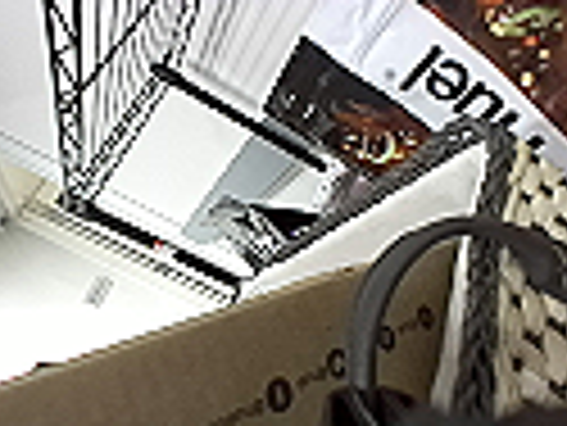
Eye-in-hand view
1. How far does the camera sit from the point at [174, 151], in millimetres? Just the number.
1142
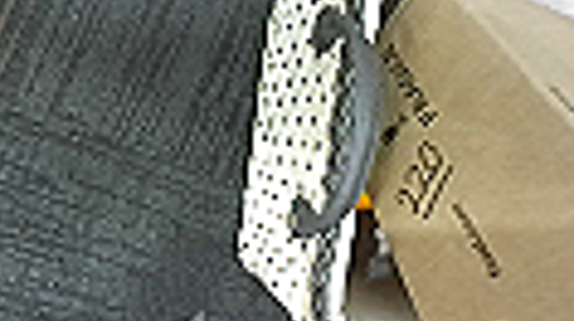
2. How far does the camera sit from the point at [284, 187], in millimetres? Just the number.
350
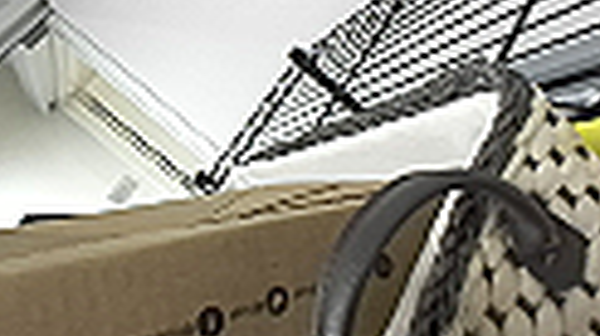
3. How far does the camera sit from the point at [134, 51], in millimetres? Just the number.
1343
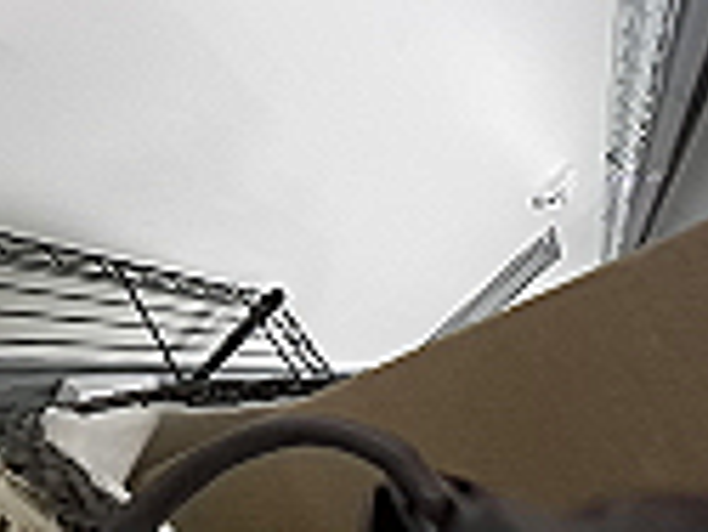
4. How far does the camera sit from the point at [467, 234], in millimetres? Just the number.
1310
